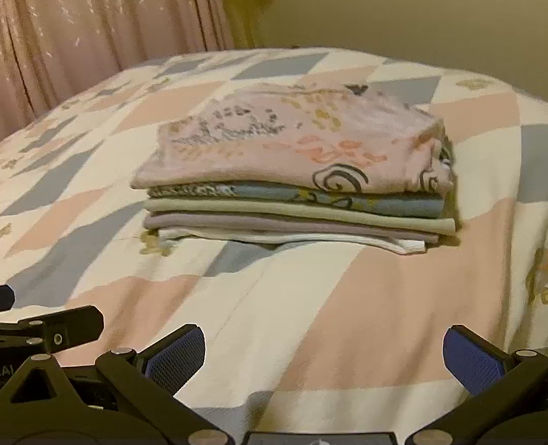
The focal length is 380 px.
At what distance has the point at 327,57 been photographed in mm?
775

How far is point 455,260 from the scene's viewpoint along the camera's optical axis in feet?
0.811

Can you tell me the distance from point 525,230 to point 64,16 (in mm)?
2066

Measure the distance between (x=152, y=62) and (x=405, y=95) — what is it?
1212mm

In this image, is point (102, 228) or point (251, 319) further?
point (102, 228)

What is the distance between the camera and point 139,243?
36.7cm

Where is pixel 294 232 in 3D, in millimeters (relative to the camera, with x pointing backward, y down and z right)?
(-303, 8, 16)

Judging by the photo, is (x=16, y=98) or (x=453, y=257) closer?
(x=453, y=257)

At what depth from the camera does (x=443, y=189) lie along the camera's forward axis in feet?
0.837

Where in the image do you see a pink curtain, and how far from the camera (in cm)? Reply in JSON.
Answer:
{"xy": [46, 1], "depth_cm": 139.8}

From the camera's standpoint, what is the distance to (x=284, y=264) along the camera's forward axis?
0.949 ft

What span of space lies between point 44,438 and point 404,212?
10.13 inches

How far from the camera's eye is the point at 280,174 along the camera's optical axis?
290 millimetres

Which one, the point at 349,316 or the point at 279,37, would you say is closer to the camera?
the point at 349,316

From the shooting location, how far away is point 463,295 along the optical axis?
226 millimetres

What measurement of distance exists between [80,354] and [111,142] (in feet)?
1.581

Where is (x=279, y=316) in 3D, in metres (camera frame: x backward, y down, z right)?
(-0.247, 0.062, 0.003)

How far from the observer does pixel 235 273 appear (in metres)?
0.302
